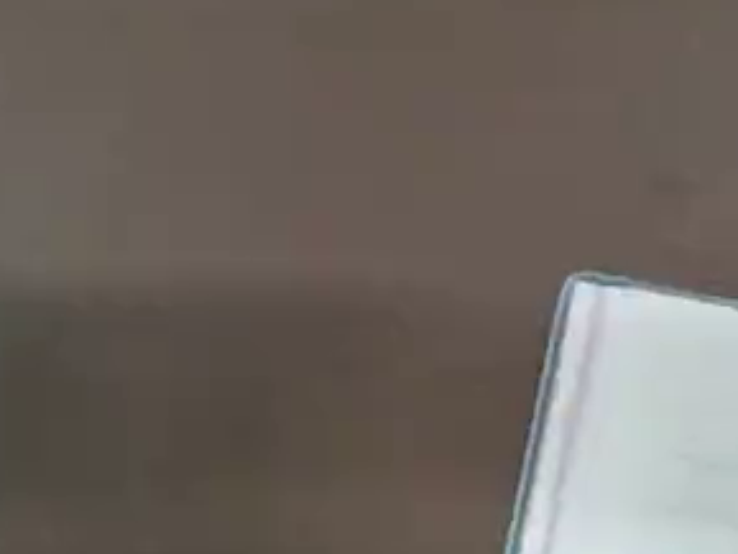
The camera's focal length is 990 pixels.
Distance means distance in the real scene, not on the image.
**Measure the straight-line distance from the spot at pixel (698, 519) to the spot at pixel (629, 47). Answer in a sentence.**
A string stretched from the spot at pixel (698, 519) to the spot at pixel (629, 47) would measure 2.8in.

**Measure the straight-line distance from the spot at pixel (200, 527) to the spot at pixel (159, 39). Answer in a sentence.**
A string stretched from the spot at pixel (200, 527) to the spot at pixel (159, 39) would measure 2.9in.

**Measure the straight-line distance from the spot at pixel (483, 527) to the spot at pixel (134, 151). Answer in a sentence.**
A string stretched from the spot at pixel (483, 527) to the spot at pixel (134, 151) would measure 3.1in.

